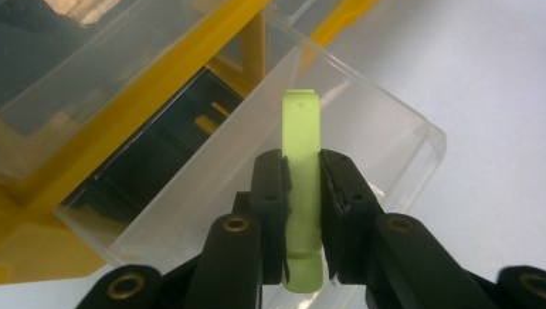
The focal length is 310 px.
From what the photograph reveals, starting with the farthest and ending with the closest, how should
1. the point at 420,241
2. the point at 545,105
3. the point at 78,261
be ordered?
the point at 545,105
the point at 78,261
the point at 420,241

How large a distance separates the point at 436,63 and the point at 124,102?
252 mm

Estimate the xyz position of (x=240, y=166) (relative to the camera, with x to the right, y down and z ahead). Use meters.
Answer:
(-0.023, 0.008, 0.213)

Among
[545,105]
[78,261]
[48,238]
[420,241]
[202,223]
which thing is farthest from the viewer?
[545,105]

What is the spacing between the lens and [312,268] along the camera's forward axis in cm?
8.6

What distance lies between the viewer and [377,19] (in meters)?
0.273

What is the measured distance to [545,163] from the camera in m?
0.236

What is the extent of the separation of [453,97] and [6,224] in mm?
284

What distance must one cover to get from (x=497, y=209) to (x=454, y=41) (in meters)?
0.146

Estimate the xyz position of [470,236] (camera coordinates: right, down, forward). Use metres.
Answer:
(0.139, 0.057, 0.215)

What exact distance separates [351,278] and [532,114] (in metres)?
0.265

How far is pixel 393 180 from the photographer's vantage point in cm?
22.5

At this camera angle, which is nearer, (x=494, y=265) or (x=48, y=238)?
(x=48, y=238)

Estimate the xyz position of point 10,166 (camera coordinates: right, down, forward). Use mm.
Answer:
(-75, 3, 87)

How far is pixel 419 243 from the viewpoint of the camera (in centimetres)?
6.3

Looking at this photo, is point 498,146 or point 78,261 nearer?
point 78,261

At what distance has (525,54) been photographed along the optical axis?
0.268 m

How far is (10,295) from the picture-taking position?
0.190 metres

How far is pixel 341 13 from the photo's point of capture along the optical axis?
24.4 centimetres

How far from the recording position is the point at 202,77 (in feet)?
0.738

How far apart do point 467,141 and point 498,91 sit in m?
0.057

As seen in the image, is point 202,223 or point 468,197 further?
point 468,197
